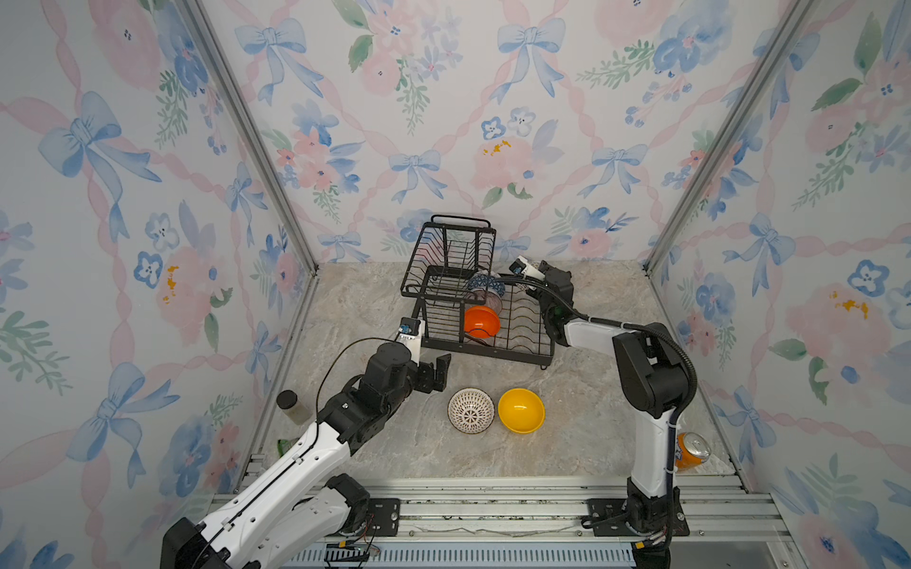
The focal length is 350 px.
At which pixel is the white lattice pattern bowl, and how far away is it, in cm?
(470, 408), 89.7 cm
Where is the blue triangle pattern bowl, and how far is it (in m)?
(488, 279), 1.112 m
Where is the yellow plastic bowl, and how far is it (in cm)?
(521, 411), 86.9 cm
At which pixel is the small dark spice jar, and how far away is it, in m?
(286, 399), 0.816 m
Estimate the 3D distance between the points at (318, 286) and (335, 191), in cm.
32.5
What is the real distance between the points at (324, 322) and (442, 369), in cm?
54.9
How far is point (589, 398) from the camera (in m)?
0.93
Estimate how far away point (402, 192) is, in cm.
105.1
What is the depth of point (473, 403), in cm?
89.9
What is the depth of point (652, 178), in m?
1.02
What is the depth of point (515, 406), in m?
0.89
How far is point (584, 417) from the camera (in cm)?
90.0
